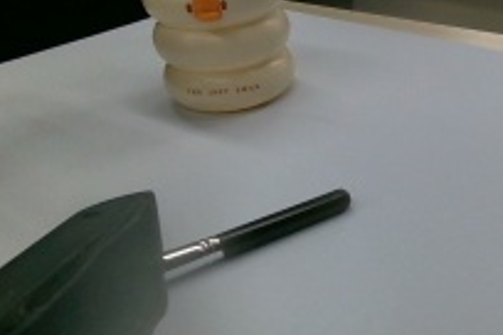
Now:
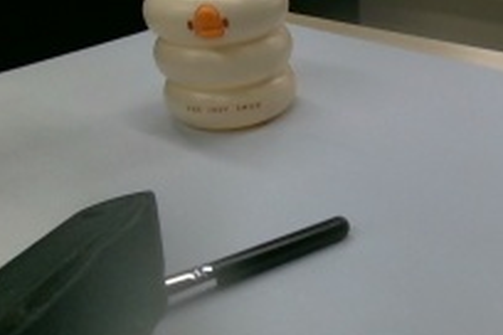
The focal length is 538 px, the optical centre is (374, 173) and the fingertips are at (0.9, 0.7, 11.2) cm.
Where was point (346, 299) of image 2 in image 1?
[349, 267]
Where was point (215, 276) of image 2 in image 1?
[222, 247]
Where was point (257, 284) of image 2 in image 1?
[263, 255]
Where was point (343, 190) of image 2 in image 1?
[344, 166]
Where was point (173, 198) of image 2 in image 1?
[175, 180]
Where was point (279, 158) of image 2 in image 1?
[280, 138]
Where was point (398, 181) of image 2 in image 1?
[397, 155]
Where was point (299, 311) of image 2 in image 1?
[304, 279]
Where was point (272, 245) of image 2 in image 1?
[275, 217]
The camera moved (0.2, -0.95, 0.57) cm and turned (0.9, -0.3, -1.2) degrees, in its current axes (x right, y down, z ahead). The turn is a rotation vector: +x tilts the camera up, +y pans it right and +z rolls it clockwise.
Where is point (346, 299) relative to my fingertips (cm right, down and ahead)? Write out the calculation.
Match in image 1: (349, 267)
Lens distortion: small
Without the rotation = (349, 267) rotated by (-0.9, 0.3, 1.2) degrees = (350, 275)
Parallax in y = 275 - 299 = -24 px
Pixels from centre = 275 - 173 = 102 px
Depth = (focal length * move down - pixels from centre * move ahead) / parallax = (538 * (-0.95) - 102 * 0.57) / (-24) = (-511.1 - 58.14) / (-24) = -569.24 / (-24) = 23.7 cm
Right of the camera = (x - centre x) * depth / focal length = (346 - 374) * 23.7 / 538 = -1.2 cm
Down from the camera = (y - centre y) * depth / focal length = (299 - 173) * 23.7 / 538 = 5.6 cm
Offset = (right, down, depth) - fingertips = (-1.2, 5.6, 23.7) - (0.9, 0.7, 11.2) = (-2.1, 4.9, 12.5) cm
Between the fingers? no
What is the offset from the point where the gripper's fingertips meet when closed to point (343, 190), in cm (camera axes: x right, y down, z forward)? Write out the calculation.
Match in image 1: (344, 166)
Lens distortion: small
Without the rotation = (344, 166) rotated by (-0.9, 0.3, 1.2) degrees = (347, 174)
Parallax in y = 174 - 190 = -16 px
Pixels from centre = 174 - 173 = 1 px
Depth = (focal length * move down - pixels from centre * move ahead) / parallax = (538 * (-0.95) - 1 * 0.57) / (-16) = (-511.1 - 0.57) / (-16) = -511.67 / (-16) = 32.0 cm
Right of the camera = (x - centre x) * depth / focal length = (343 - 374) * 32.0 / 538 = -1.8 cm
Down from the camera = (y - centre y) * depth / focal length = (190 - 173) * 32.0 / 538 = 1.0 cm
Offset = (right, down, depth) - fingertips = (-1.8, 1.0, 32.0) - (0.9, 0.7, 11.2) = (-2.7, 0.3, 20.8) cm
Between the fingers? no
